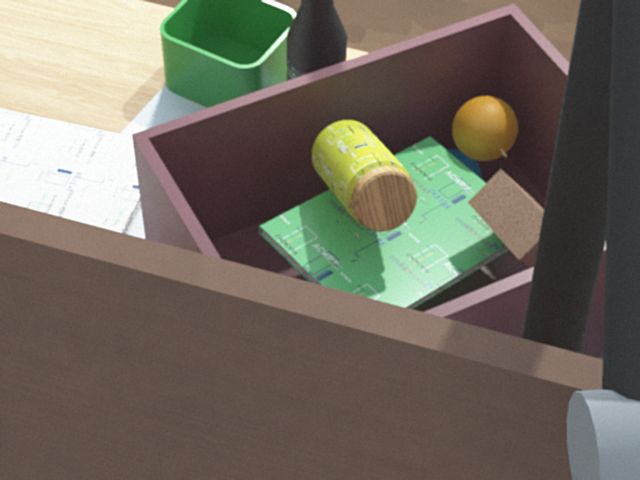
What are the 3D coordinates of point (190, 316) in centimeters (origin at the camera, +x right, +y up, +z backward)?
(-6.6, -3.9, -70.6)

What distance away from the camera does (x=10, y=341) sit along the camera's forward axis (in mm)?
781

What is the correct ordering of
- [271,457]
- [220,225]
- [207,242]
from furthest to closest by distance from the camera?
[220,225], [207,242], [271,457]

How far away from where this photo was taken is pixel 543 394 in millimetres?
659

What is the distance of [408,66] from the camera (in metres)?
1.330

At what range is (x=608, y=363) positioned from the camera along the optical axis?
0.599 meters

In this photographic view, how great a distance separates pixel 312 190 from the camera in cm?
139.4

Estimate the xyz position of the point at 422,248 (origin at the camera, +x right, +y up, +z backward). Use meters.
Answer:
(0.094, -0.008, -1.273)

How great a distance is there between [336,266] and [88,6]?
1.793ft

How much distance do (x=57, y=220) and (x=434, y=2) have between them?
240.6 cm

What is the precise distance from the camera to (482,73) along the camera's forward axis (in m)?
1.391

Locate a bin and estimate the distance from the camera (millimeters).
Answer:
[229, 40], 1567 millimeters

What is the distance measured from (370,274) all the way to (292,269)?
13.0 centimetres

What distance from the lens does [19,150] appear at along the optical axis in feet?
4.729

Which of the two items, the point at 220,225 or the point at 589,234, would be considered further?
the point at 220,225

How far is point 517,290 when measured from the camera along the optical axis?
113.2 cm

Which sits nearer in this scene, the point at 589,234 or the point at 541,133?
the point at 589,234

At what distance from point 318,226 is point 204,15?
37.9cm

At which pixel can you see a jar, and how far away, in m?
[364, 176], 1.200 m
